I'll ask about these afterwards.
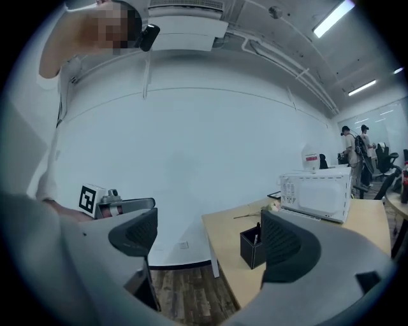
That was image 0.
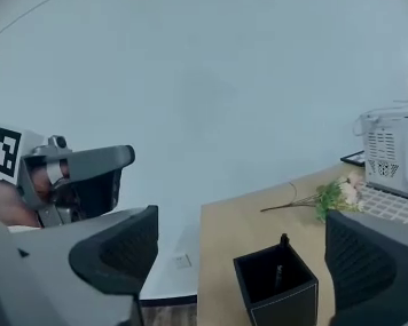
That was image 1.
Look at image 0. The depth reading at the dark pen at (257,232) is 30.1 cm.
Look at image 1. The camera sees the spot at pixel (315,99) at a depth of 77.9 cm.
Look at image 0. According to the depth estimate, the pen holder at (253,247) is 22.4 cm from the camera.
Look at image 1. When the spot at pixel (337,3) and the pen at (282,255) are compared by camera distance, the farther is the spot at pixel (337,3).
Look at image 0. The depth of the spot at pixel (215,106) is 102.3 cm.
